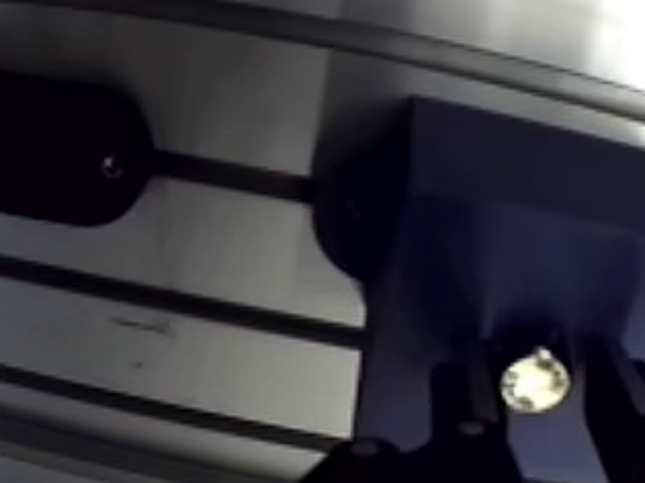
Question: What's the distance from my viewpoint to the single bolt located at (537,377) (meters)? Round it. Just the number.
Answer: 0.17

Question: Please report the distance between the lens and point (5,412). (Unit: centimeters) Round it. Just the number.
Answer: 30

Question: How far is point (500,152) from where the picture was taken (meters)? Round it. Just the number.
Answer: 0.19

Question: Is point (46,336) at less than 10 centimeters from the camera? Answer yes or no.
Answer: no

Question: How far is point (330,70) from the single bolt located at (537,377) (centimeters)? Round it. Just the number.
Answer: 11

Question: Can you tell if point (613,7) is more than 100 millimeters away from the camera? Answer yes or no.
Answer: yes

